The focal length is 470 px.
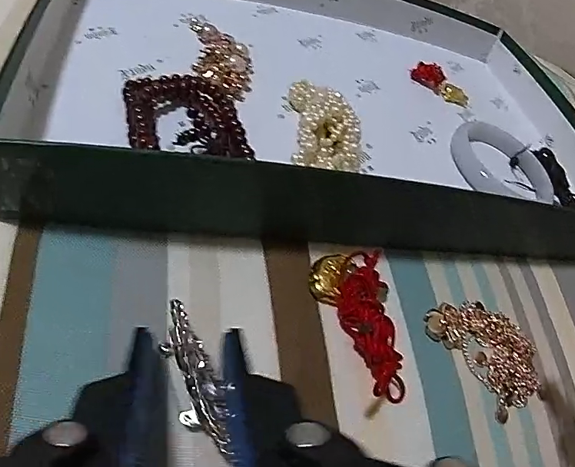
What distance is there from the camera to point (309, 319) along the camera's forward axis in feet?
0.50

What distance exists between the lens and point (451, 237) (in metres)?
0.18

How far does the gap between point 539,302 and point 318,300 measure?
0.378ft

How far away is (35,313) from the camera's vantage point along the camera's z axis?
0.12 metres

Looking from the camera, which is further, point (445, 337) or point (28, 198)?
point (445, 337)

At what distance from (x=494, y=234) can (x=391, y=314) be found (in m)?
0.06

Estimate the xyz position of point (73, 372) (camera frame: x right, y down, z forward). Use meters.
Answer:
(-0.056, 0.038, 0.114)

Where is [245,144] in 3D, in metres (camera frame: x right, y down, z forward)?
(-0.016, -0.035, 0.183)

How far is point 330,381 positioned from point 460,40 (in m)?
0.32

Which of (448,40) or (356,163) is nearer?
(356,163)

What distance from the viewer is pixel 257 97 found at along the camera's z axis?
0.22m

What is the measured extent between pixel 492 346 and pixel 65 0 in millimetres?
263

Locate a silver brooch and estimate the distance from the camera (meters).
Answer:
[201, 385], 0.123 meters

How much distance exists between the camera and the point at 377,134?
0.23 metres

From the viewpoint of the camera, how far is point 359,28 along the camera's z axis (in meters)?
0.32

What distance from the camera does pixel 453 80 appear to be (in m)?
0.32

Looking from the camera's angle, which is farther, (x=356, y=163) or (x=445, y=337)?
(x=356, y=163)

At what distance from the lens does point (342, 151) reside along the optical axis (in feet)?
0.64
